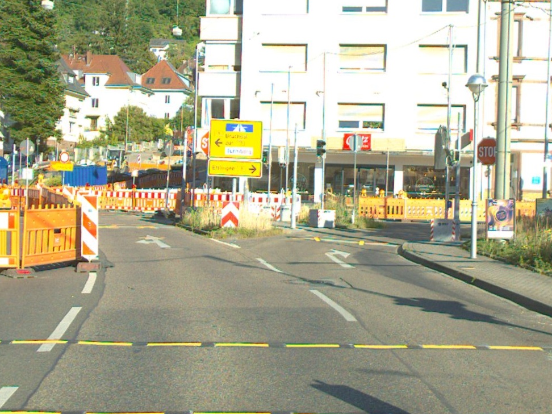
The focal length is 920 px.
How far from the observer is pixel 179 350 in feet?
28.1

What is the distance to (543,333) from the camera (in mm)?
9947

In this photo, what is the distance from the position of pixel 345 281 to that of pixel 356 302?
2.87 m

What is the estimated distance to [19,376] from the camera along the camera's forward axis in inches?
286

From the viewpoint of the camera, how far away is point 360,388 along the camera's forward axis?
23.3ft

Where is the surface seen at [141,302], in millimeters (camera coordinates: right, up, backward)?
(-1718, -1165, -11683)

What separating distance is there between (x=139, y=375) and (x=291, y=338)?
7.11ft

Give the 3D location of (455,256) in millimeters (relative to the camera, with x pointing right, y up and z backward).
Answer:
(3785, -1010, -19447)

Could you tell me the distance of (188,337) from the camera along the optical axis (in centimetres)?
925

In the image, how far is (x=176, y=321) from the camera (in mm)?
10364

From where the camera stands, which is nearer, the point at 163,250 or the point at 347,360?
the point at 347,360

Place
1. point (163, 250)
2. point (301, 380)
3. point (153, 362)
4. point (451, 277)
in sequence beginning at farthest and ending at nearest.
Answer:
point (163, 250) → point (451, 277) → point (153, 362) → point (301, 380)

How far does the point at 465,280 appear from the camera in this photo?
15.7 meters

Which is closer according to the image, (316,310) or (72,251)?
(316,310)

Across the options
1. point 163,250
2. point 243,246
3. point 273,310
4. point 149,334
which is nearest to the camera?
point 149,334

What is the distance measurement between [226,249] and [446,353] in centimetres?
1314

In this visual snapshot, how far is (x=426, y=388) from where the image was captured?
23.4ft

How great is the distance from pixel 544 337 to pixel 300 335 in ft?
8.43

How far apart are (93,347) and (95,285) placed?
17.6 ft

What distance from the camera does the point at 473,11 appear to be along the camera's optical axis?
157ft

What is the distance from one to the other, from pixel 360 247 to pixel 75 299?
1239cm

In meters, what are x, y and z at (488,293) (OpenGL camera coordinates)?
(3.15, -1.23, -13.69)
